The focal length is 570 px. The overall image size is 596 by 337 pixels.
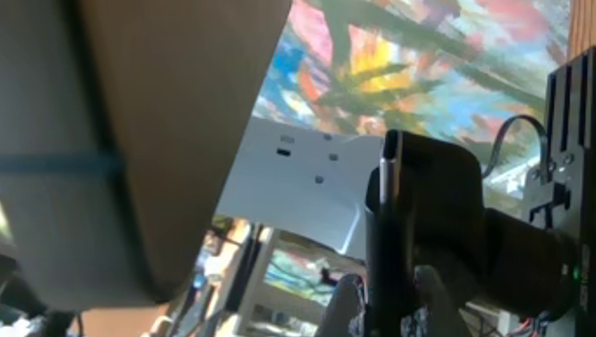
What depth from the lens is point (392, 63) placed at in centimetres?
118.6

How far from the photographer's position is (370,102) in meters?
1.346

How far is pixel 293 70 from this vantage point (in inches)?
52.74

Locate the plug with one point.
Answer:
(387,226)

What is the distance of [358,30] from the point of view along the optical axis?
1.132 metres

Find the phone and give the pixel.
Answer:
[84, 27]

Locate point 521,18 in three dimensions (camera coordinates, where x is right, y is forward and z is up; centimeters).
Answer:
(39.7, 93.9, 26.4)

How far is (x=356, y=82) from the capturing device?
1.298 meters

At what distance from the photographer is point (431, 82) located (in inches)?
47.25

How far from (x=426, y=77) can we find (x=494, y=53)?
179mm

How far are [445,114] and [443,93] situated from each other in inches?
3.16

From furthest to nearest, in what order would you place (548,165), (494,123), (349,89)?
(349,89) → (494,123) → (548,165)

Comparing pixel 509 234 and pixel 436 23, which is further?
pixel 436 23

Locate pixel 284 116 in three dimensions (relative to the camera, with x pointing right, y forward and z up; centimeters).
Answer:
(-2.9, 153.3, 14.2)

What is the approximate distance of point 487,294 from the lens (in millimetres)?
360

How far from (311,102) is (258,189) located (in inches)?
43.70

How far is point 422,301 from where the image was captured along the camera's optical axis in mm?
85

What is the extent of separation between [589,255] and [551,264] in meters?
0.031

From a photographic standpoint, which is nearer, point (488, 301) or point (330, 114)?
point (488, 301)
